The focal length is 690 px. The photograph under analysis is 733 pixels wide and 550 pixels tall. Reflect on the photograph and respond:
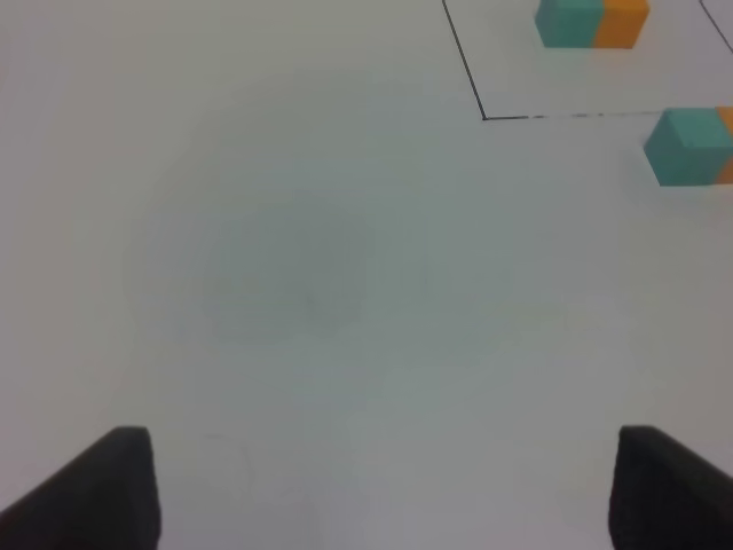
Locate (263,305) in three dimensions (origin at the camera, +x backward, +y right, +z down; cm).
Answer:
(-42.7, -6.2, 2.1)

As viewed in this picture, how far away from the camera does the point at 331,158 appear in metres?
0.504

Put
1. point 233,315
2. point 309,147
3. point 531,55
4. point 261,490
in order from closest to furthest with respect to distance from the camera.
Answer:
point 261,490 < point 233,315 < point 309,147 < point 531,55

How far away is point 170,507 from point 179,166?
240mm

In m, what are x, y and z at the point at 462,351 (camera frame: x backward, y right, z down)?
(-0.415, 0.058, 0.048)

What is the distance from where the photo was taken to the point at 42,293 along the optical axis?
0.425 metres

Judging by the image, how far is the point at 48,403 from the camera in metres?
0.382

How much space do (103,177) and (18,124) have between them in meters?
0.086

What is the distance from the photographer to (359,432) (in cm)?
38.2

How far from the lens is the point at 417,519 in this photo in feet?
1.169

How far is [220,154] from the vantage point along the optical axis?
1.645 feet

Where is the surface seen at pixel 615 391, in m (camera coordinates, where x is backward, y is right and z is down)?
(-0.405, 0.144, 0.069)

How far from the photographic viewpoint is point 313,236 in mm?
461

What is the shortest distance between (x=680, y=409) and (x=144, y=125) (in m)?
0.405

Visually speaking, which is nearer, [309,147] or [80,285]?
[80,285]

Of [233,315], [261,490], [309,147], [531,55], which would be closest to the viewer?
[261,490]

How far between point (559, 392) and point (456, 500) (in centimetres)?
9.0

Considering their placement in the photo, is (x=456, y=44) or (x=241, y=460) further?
(x=456, y=44)

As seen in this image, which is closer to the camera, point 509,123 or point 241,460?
point 241,460

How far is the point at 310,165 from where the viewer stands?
50.0 centimetres

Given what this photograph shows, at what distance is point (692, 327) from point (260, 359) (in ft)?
0.868

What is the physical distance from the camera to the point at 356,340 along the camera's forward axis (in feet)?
1.365

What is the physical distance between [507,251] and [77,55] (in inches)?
14.64
